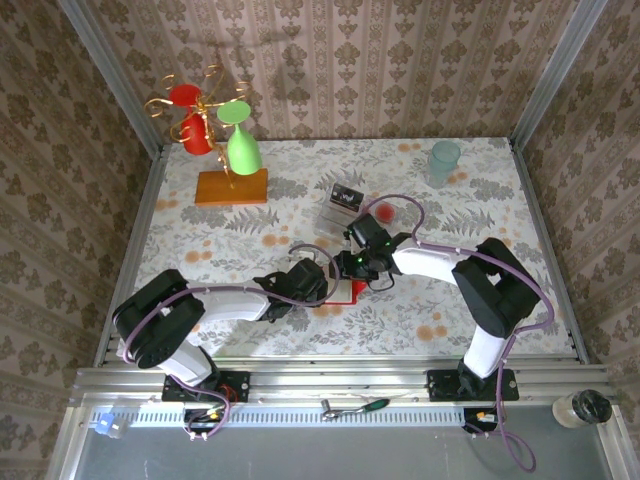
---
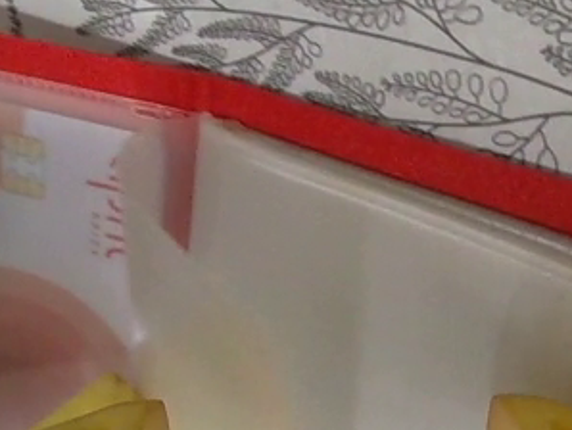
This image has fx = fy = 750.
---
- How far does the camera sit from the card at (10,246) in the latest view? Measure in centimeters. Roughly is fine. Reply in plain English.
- Close to 14 cm.
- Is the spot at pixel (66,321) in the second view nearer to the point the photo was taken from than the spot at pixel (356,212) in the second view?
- no
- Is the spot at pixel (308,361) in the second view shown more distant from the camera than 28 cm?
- no
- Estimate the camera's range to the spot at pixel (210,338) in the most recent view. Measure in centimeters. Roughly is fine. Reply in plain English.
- Estimated at 13 cm.
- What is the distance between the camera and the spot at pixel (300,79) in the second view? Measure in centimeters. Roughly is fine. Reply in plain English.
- 11 cm, roughly.
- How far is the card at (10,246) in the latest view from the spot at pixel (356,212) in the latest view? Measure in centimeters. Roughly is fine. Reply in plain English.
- Somewhere around 7 cm.
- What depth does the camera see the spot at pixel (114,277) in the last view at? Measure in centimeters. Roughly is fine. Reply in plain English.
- That's 13 cm.
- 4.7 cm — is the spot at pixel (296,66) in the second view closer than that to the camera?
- no
